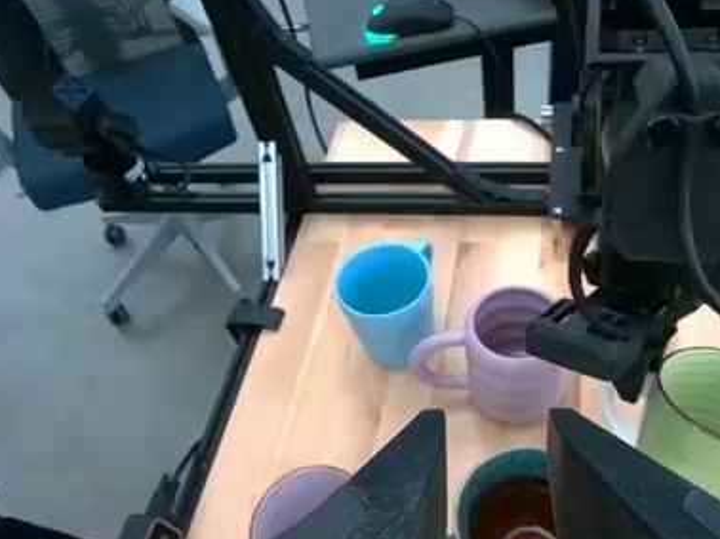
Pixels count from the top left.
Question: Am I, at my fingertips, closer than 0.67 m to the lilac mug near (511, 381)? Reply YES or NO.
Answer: YES

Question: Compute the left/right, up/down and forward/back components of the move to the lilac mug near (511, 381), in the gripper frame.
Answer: right by 0.043 m, down by 0.164 m, forward by 0.357 m

